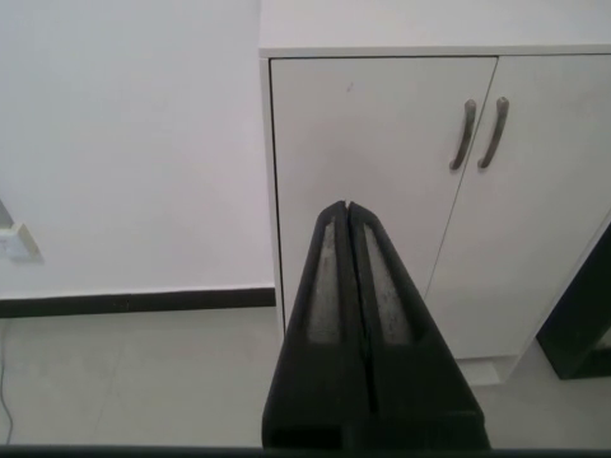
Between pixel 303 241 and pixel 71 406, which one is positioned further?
pixel 71 406

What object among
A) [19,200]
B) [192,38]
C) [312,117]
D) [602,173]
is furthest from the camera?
[19,200]

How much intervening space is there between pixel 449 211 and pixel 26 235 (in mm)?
862

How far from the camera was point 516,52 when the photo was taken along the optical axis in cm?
44.0

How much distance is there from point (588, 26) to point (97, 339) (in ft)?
3.723

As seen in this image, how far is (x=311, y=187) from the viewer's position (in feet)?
1.733

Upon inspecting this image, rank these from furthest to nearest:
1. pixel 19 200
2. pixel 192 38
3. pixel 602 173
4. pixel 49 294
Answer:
pixel 49 294 > pixel 19 200 > pixel 192 38 > pixel 602 173

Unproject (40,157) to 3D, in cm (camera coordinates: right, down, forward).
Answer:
(-49.5, -13.4, 79.1)

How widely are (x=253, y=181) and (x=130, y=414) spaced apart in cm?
57.8

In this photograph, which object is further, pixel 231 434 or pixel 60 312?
pixel 60 312

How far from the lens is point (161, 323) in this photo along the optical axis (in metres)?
1.071

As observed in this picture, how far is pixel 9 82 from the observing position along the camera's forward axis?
69.7 centimetres

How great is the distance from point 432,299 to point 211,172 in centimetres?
48.1

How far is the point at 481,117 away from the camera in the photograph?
48.8cm

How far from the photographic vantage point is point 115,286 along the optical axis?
40.95 inches

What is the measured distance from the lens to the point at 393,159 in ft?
1.689

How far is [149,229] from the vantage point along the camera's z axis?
3.037ft

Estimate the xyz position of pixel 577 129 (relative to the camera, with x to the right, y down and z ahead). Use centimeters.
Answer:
(33.5, -12.3, 50.9)

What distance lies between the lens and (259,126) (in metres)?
0.778

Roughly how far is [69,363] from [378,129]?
932 millimetres

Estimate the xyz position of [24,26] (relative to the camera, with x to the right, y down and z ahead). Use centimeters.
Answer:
(-42.5, -30.8, 64.5)

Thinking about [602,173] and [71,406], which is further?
[71,406]

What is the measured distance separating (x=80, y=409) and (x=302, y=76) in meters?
0.890
